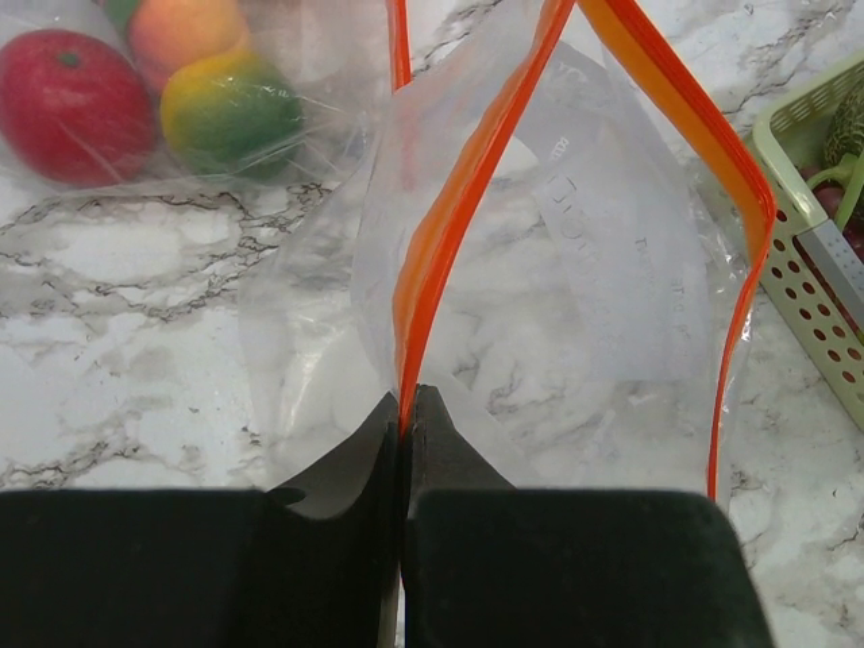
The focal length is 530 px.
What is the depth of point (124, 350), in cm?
32.2
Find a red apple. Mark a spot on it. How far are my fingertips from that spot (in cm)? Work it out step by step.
Where the fingertips would meet: pixel (411, 397), depth ≈ 14.9 cm
Red apple: pixel (76, 111), depth ≈ 27.0 cm
Ahead = object depth - fingertip depth = 27.0 - 14.9 = 12.1 cm
Right of the fingertips ≈ -17.9 cm
Down from the fingertips ≈ -13.2 cm
Total distance = √(ahead² + right² + down²) = √(12.1² + (-17.9)² + (-13.2)²) = 25.3 cm
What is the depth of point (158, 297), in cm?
32.7
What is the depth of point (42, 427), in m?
0.314
